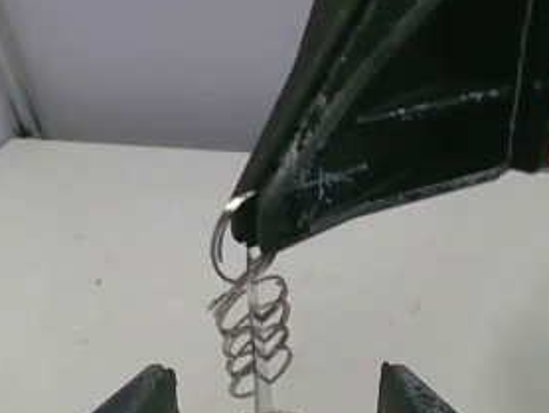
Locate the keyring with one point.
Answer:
(257,323)

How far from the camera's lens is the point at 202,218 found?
2.382 ft

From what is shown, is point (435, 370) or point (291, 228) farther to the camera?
point (435, 370)

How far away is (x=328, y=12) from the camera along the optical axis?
0.192 metres

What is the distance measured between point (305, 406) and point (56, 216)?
368mm

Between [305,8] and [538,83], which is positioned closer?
[538,83]

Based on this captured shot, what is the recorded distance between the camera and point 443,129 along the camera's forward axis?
208 mm

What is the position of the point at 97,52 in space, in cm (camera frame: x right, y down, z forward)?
(-19.9, -17.1, 89.3)

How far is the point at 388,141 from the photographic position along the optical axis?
7.74 inches

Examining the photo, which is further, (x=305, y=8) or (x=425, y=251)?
(x=305, y=8)

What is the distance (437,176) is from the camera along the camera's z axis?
209 mm

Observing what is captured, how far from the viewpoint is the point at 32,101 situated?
972 millimetres

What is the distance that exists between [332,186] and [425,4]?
4.6 cm

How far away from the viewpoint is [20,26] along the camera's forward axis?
91.3cm

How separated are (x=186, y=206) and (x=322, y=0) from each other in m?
0.562

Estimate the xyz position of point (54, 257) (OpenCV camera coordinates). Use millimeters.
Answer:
(-202, 48, 710)

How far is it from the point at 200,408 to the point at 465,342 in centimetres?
19.3

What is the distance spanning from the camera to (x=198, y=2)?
0.809 m
